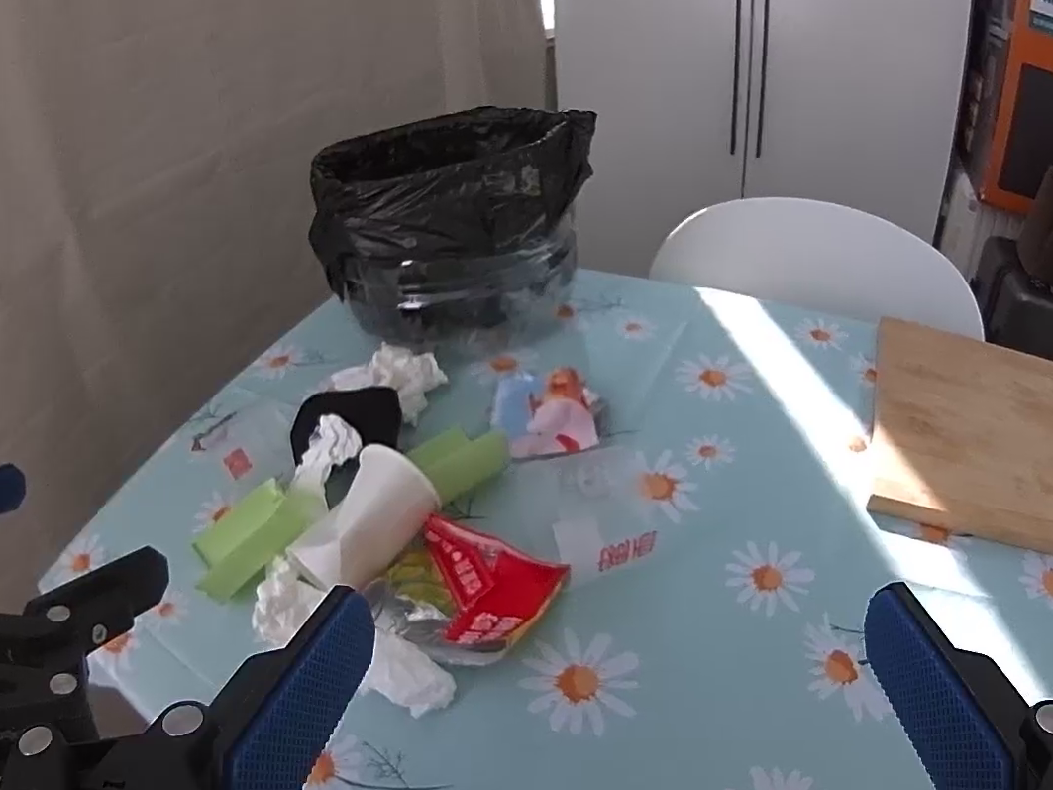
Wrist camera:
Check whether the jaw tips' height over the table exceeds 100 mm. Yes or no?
Yes.

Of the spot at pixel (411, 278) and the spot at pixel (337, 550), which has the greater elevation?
The spot at pixel (411, 278).

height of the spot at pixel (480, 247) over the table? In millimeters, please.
~119 mm.

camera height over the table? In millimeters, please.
~311 mm.

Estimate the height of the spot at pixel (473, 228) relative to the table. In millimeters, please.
~135 mm.

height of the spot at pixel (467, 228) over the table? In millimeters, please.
~136 mm.

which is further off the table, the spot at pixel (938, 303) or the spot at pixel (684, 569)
The spot at pixel (938, 303).

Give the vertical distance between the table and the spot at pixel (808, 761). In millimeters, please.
~0 mm.

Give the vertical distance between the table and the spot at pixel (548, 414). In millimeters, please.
~21 mm.

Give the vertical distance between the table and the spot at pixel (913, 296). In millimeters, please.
~17 mm.

